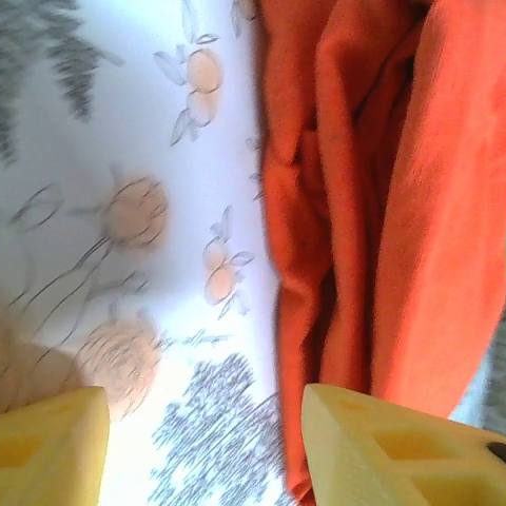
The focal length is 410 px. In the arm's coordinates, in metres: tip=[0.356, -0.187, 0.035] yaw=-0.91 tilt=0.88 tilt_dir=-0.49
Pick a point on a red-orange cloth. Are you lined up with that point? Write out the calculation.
Red-orange cloth: at (399, 99)
Where the gripper would land if lowered straight down: (144, 377)
Offset right in the picture ≈ 0.063 m
Offset up in the picture ≈ 0.074 m
Picture right, in the arm's axes = (cos(yaw), sin(yaw)) = (cos(-0.91), sin(-0.91)) = (0.614, -0.790)
Picture up, in the arm's axes = (-sin(yaw), cos(yaw)) = (0.790, 0.614)
Move = offset right × picture right + offset up × picture up = 0.063 × (0.614, -0.790) + 0.074 × (0.790, 0.614) = (0.097, -0.004) m
Target = tip + move = (0.356, -0.187) + (0.097, -0.004) = (0.453, -0.191) m
Length of the move = √(0.097² + (-0.004)²) = 0.097 m
Lined up (within 0.02 m)? 0.097 ≥ 0.02, so no
